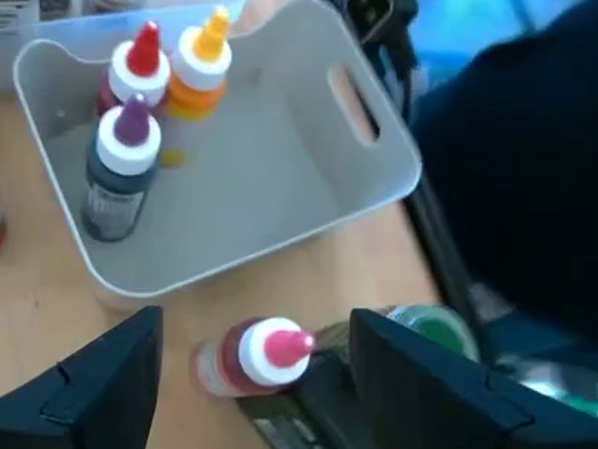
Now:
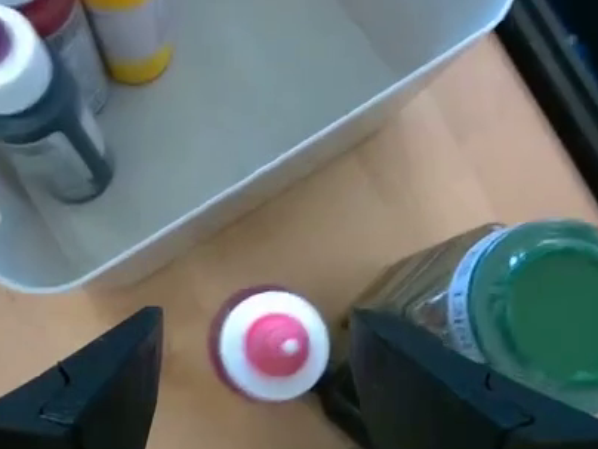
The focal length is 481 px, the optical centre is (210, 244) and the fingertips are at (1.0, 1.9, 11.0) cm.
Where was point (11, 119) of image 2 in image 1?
[119, 177]
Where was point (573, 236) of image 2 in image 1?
[440, 313]
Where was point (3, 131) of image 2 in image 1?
[110, 183]
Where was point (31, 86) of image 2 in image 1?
[146, 163]
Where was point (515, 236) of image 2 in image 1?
[413, 309]
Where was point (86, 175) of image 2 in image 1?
[130, 223]
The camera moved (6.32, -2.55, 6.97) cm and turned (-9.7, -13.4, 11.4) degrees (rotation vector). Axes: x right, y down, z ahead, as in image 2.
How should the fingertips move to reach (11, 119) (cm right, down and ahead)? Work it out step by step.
Match in image 1: (119, 177)
Lens distortion: small
With the camera's turn undone = (119, 177) rotated by (9.7, 13.4, -11.4) degrees = (211, 102)
Disparity in x = 211 - 11 = 200 px
Pixels from centre = 211 - 210 = 1 px
Depth = (focal length * move right - pixels from centre * move ahead) / disparity = (481 * 6.32 - 1 * 6.97) / 200 = (3039.92 - 6.97) / 200 = 3032.95 / 200 = 15.2 cm
Right of the camera = (x - centre x) * depth / focal length = (11 - 210) * 15.2 / 481 = -6.3 cm
Down from the camera = (y - centre y) * depth / focal length = (119 - 244) * 15.2 / 481 = -4.0 cm
Offset = (right, down, depth) - fingertips = (-6.3, -4.0, 15.2) - (1.0, 1.9, 11.0) = (-7.3, -5.9, 4.2) cm
Would the fingertips close on that exact spot? no
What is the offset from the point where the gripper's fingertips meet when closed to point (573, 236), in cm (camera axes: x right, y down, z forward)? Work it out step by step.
Match in image 1: (440, 313)
Lens distortion: small
With the camera's turn undone = (440, 313) rotated by (9.7, 13.4, -11.4) degrees = (600, 169)
Disparity in y = 169 - 236 = -67 px
Pixels from centre = 169 - 244 = -75 px
Depth = (focal length * move down - pixels from centre * move ahead) / disparity = (481 * (-2.55) - (-75) * 6.97) / (-67) = (-1226.55 - (-522.75)) / (-67) = -703.8 / (-67) = 10.5 cm
Right of the camera = (x - centre x) * depth / focal length = (573 - 210) * 10.5 / 481 = 7.9 cm
Down from the camera = (y - centre y) * depth / focal length = (236 - 244) * 10.5 / 481 = -0.2 cm
Offset = (right, down, depth) - fingertips = (7.9, -0.2, 10.5) - (1.0, 1.9, 11.0) = (6.9, -2.1, -0.5) cm
Would the fingertips close on that exact spot? no
